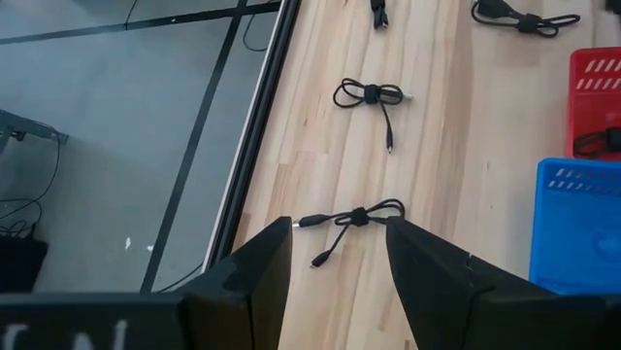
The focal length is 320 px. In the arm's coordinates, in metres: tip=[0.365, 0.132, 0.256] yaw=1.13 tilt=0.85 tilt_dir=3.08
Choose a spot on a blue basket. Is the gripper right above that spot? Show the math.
Blue basket: pixel (576, 227)
Going straight down, the gripper lands at: (420, 289)
Error right in the image ~ 0.151 m
Error up in the image ~ 0.049 m
Image right, in the arm's axes = (cos(yaw), sin(yaw)) = (cos(1.13), sin(1.13)) = (0.427, 0.904)
Image up, in the arm's axes = (-sin(yaw), cos(yaw)) = (-0.904, 0.427)
Move = error right * image right + error up * image up = 0.151 * (0.427, 0.904) + 0.049 * (-0.904, 0.427) = (0.020, 0.157) m
Goal = tip + move = (0.365, 0.132) + (0.020, 0.157) = (0.385, 0.289) m
Distance to move = sqrt(0.020**2 + 0.157**2) = 0.158 m
Lined up (within 0.02 m)? 0.158 >= 0.02, so no
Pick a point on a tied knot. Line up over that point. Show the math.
Tied knot: pixel (359, 217)
Going straight down, the gripper lands at: (420, 289)
Error right in the image ~ -0.056 m
Error up in the image ~ 0.081 m
Image right, in the arm's axes = (cos(yaw), sin(yaw)) = (cos(1.13), sin(1.13)) = (0.427, 0.904)
Image up, in the arm's axes = (-sin(yaw), cos(yaw)) = (-0.904, 0.427)
Move = error right * image right + error up * image up = -0.056 * (0.427, 0.904) + 0.081 * (-0.904, 0.427) = (-0.097, -0.016) m
Goal = tip + move = (0.365, 0.132) + (-0.097, -0.016) = (0.268, 0.116) m
Distance to move = sqrt((-0.097)**2 + (-0.016)**2) = 0.098 m
Lined up before moving (within 0.02 m)? 0.098 >= 0.02, so no
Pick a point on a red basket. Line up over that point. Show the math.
Red basket: pixel (594, 111)
Going straight down, the gripper lands at: (420, 289)
Error right in the image ~ 0.195 m
Error up in the image ~ 0.164 m
Image right, in the arm's axes = (cos(yaw), sin(yaw)) = (cos(1.13), sin(1.13)) = (0.427, 0.904)
Image up, in the arm's axes = (-sin(yaw), cos(yaw)) = (-0.904, 0.427)
Move = error right * image right + error up * image up = 0.195 * (0.427, 0.904) + 0.164 * (-0.904, 0.427) = (-0.065, 0.246) m
Goal = tip + move = (0.365, 0.132) + (-0.065, 0.246) = (0.300, 0.378) m
Distance to move = sqrt((-0.065)**2 + 0.246**2) = 0.254 m
Lined up before moving (within 0.02 m)? 0.254 >= 0.02, so no
